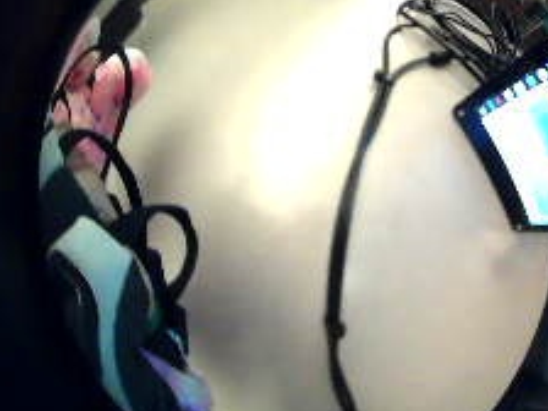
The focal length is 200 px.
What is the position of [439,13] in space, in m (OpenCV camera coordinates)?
(0.144, -0.199, 0.084)

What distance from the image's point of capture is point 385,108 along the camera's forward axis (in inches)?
4.03

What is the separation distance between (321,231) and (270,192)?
0.034 m

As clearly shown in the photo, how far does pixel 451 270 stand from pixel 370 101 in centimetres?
12.5

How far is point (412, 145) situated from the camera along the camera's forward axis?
0.098 m

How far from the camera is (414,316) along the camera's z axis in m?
0.089

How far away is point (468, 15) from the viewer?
82 millimetres

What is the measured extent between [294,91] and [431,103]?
3.91 inches

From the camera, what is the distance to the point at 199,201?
0.384 ft

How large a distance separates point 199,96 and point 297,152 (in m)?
0.083

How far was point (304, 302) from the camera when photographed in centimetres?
10.2

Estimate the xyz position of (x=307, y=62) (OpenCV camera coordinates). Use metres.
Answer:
(0.015, -0.098, 0.115)

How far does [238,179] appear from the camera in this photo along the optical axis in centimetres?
11.4

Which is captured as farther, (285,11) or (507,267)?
(285,11)

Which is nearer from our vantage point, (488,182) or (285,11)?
(488,182)

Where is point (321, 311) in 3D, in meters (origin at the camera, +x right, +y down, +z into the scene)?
(0.021, 0.059, 0.100)

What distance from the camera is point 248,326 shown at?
0.108m

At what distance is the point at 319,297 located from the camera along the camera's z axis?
0.101 m

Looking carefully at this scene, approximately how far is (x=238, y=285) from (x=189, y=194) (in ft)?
0.189

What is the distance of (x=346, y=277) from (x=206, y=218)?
0.271 ft
